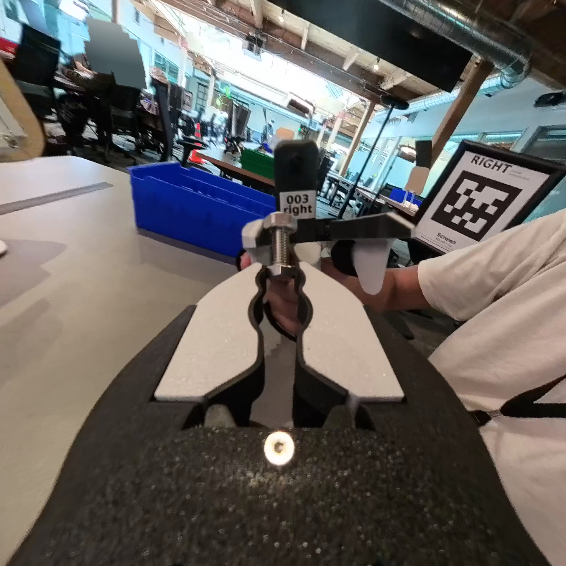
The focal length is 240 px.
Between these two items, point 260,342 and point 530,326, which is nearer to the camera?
point 260,342

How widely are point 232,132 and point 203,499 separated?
3111mm

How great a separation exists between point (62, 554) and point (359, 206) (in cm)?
495.7

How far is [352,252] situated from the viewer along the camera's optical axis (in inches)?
7.76

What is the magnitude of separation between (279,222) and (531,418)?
1.305 ft

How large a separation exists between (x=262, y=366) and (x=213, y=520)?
3.8cm

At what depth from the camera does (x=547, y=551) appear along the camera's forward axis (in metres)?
0.24

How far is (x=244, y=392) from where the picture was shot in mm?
70

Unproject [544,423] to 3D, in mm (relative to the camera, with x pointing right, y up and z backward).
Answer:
(306, -164, -277)

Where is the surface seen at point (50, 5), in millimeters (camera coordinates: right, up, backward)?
(-3462, 4138, -3537)

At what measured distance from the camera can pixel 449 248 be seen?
2.409 feet

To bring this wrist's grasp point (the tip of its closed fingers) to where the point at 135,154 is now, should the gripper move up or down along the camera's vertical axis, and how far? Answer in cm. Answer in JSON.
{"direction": "up", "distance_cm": 205.1}

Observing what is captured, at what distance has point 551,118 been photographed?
11.053 ft

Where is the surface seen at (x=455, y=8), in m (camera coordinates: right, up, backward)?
(1.891, 3.015, -2.610)

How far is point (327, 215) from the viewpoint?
15.419ft

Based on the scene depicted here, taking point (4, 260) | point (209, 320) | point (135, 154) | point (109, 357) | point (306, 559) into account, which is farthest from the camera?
point (135, 154)

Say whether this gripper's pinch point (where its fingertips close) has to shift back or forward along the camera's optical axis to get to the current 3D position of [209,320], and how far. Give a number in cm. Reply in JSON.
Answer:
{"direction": "back", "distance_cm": 5.7}

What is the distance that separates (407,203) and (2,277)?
2899 millimetres

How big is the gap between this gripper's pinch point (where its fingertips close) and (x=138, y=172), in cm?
41.7

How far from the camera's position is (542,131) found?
11.567 feet

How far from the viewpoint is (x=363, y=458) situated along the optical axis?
0.156 feet

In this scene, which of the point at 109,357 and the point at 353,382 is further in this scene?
the point at 109,357

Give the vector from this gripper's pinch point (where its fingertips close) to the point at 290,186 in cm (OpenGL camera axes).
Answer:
(0.9, 9.1, -10.5)

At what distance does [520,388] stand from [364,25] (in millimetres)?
4549

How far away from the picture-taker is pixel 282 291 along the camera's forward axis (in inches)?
8.89

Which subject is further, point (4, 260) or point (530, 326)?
point (530, 326)

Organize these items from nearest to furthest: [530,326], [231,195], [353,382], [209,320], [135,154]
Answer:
1. [353,382]
2. [209,320]
3. [530,326]
4. [231,195]
5. [135,154]
